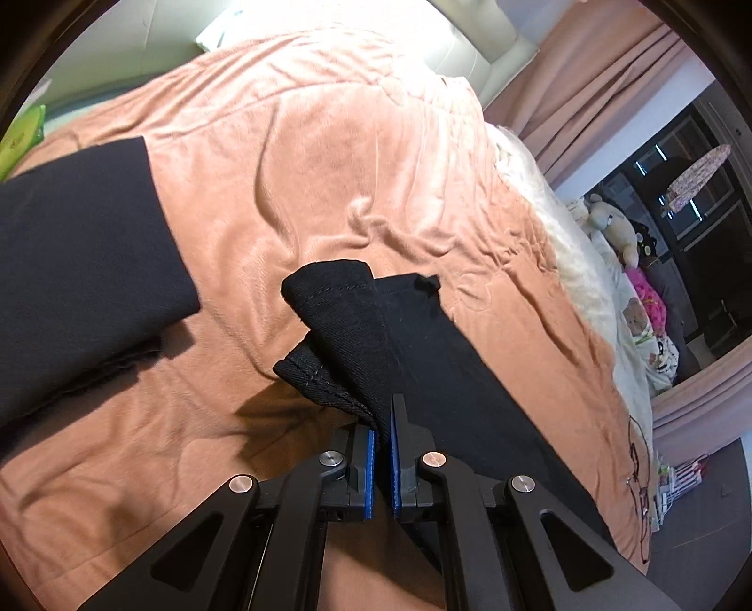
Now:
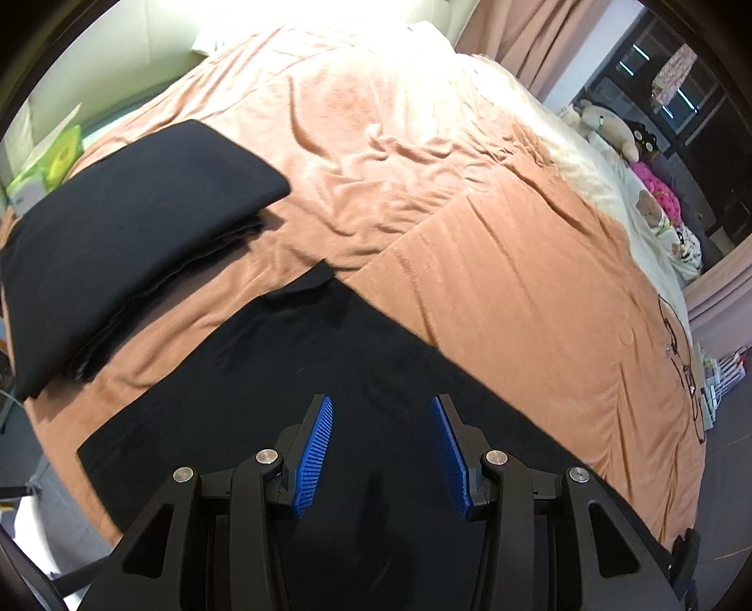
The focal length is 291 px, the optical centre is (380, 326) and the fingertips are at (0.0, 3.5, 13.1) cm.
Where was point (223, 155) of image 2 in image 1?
[131, 221]
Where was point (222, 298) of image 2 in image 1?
[101, 447]
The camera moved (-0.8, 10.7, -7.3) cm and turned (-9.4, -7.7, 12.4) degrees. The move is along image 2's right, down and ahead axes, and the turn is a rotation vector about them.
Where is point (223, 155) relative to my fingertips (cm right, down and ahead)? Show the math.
In image 1: (131, 221)
Lens distortion: too large to triangulate
Depth ≈ 21.1 cm
Right of the camera ≈ -15.0 cm
Down from the camera ≈ -16.3 cm
From the fingertips = (right, down, depth) - fingertips = (-15.0, -16.3, 21.1) - (0.0, 3.5, 13.1) = (-15.0, -19.8, 8.0) cm
Is that point where the fingertips would close? no
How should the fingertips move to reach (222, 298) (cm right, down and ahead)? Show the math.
In image 1: (101, 447)
Lens distortion: too large to triangulate
Depth ≈ 20.3 cm
Right of the camera ≈ -12.4 cm
Down from the camera ≈ -2.2 cm
From the fingertips = (right, down, depth) - fingertips = (-12.4, -2.2, 20.3) - (0.0, 3.5, 13.1) = (-12.4, -5.7, 7.2) cm
Is that point where the fingertips would close? no
